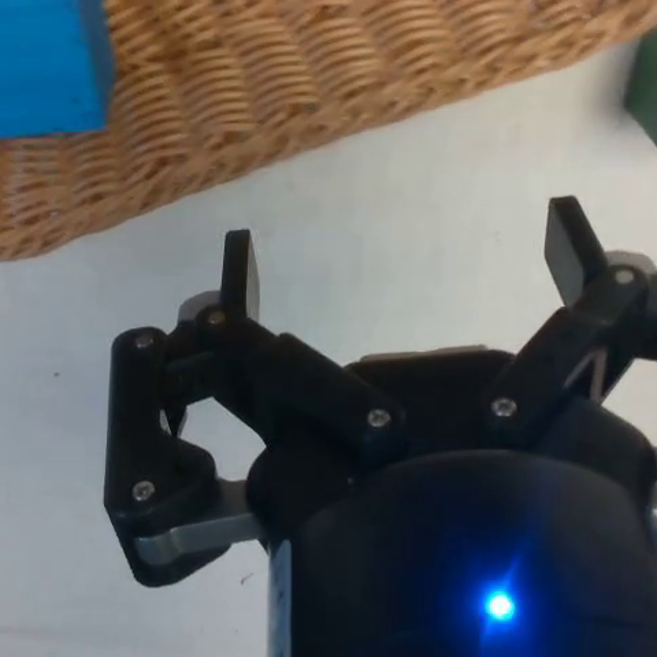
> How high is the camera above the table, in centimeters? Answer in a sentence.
The lens's height over the table is 32.8 cm.
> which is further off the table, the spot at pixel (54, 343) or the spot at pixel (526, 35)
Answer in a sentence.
Of the spot at pixel (54, 343) and the spot at pixel (526, 35), the spot at pixel (526, 35) is higher.
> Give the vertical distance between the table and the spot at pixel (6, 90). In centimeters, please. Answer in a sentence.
Measured up from the table, the spot at pixel (6, 90) is at 6.8 cm.
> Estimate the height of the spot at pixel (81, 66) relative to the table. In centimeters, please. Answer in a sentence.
Relative to the table, the height of the spot at pixel (81, 66) is 6.7 cm.
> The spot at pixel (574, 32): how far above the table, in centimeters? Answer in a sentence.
Measured up from the table, the spot at pixel (574, 32) is at 5.7 cm.
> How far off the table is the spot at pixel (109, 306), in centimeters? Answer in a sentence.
Relative to the table, the height of the spot at pixel (109, 306) is 0.0 cm.
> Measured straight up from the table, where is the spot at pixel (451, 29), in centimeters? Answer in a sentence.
Measured up from the table, the spot at pixel (451, 29) is at 3.9 cm.
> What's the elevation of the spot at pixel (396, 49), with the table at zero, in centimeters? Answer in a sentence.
The spot at pixel (396, 49) is 4.1 cm above the table.
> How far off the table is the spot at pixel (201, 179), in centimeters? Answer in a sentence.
Relative to the table, the height of the spot at pixel (201, 179) is 5.8 cm.
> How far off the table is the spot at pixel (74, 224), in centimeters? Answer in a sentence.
Relative to the table, the height of the spot at pixel (74, 224) is 5.7 cm.
